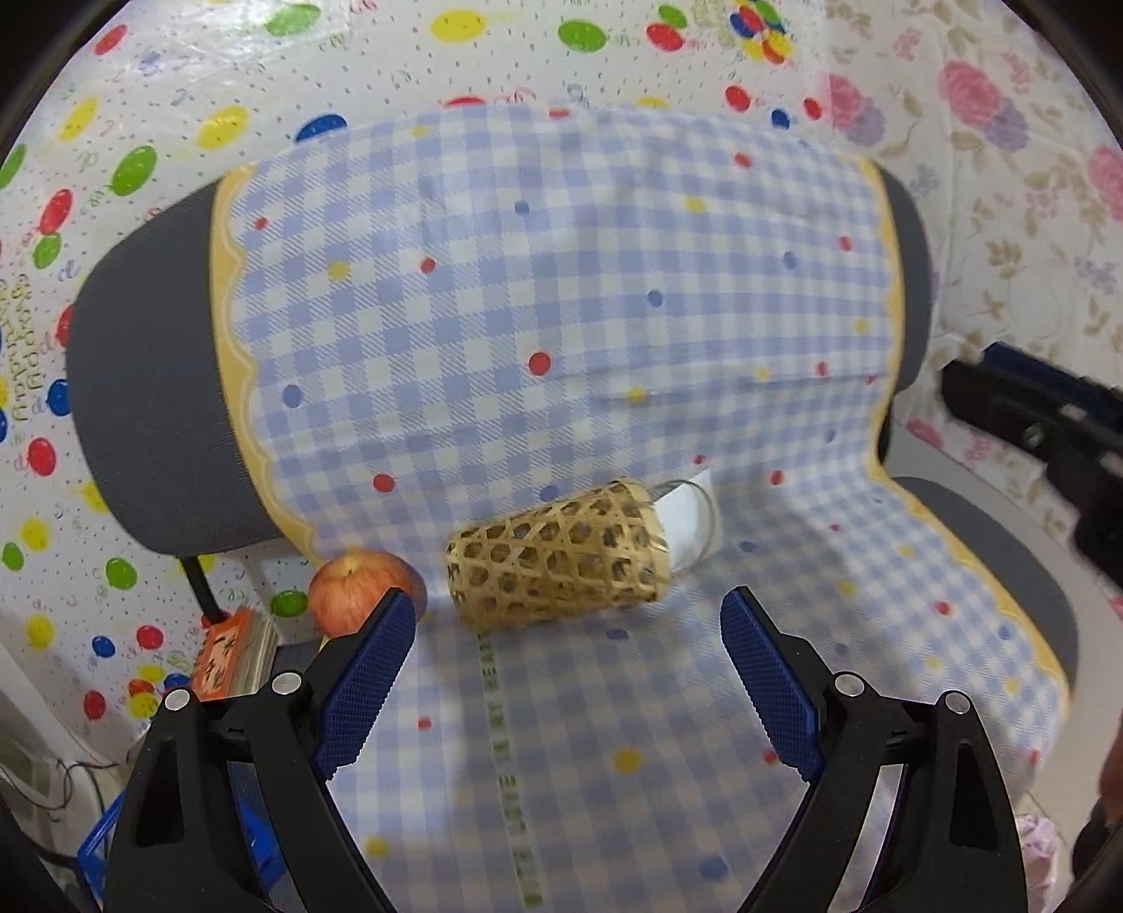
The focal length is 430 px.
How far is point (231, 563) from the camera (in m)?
0.370
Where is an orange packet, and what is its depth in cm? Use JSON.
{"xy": [224, 653], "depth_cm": 24.2}
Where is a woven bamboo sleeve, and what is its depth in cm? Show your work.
Pixel: (561, 554)
Opposite edges: (448, 576), (664, 535)
Size in pixels = √((664 - 448)² + (576 - 535)²) = 220 px
Real size ≈ 13.9 cm
Depth = focal length × real size / size in pixels = 430 × 13.9 / 220 = 27.2 cm
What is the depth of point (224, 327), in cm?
20.2
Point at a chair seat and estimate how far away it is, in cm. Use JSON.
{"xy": [632, 737], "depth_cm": 21.1}
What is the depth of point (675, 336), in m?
0.281
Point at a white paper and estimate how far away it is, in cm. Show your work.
Pixel: (684, 516)
Opposite edges: (680, 483), (701, 559)
Size in pixels = √((701 - 680)² + (559 - 483)²) = 79 px
Real size ≈ 6.2 cm
Depth = focal length × real size / size in pixels = 430 × 6.2 / 79 = 33.7 cm
